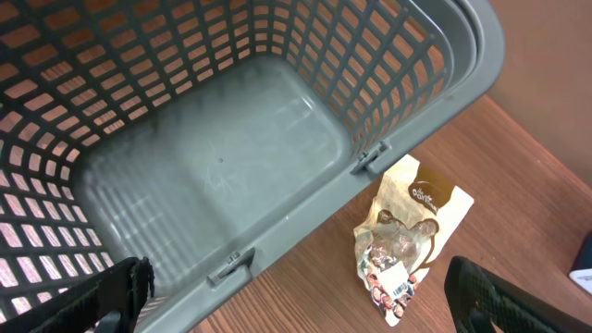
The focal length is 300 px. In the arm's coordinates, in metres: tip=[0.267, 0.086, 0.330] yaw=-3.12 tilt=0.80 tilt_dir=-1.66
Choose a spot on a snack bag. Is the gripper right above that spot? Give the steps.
Snack bag: pixel (422, 204)
Going straight down, the gripper lands at: (266, 271)
Error right in the picture ≈ 0.219 m
Error up in the picture ≈ 0.092 m
Picture right, in the arm's axes = (cos(yaw), sin(yaw)) = (cos(-3.12), sin(-3.12)) = (-1.000, -0.022)
Picture up, in the arm's axes = (-sin(yaw), cos(yaw)) = (0.022, -1.000)
Move = error right × picture right + error up × picture up = 0.219 × (-1.000, -0.022) + 0.092 × (0.022, -1.000) = (-0.217, -0.097) m
New position = tip + move = (0.267, 0.086) + (-0.217, -0.097) = (0.050, -0.011) m
Length of the move = √((-0.217)² + (-0.097)²) = 0.238 m
Lined up (within 0.02 m)? 0.238 ≥ 0.02, so no
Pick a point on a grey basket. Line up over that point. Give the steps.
Grey basket: pixel (208, 116)
Going straight down, the gripper lands at: (266, 271)
Error right in the picture ≈ -0.097 m
Error up in the picture ≈ 0.218 m
Picture right, in the arm's axes = (cos(yaw), sin(yaw)) = (cos(-3.12), sin(-3.12)) = (-1.000, -0.022)
Picture up, in the arm's axes = (-sin(yaw), cos(yaw)) = (0.022, -1.000)
Move = error right × picture right + error up × picture up = -0.097 × (-1.000, -0.022) + 0.218 × (0.022, -1.000) = (0.102, -0.216) m
New position = tip + move = (0.267, 0.086) + (0.102, -0.216) = (0.369, -0.130) m
Length of the move = √(0.102² + (-0.216)²) = 0.239 m
Lined up already (within 0.02 m)? 0.239 ≥ 0.02, so no
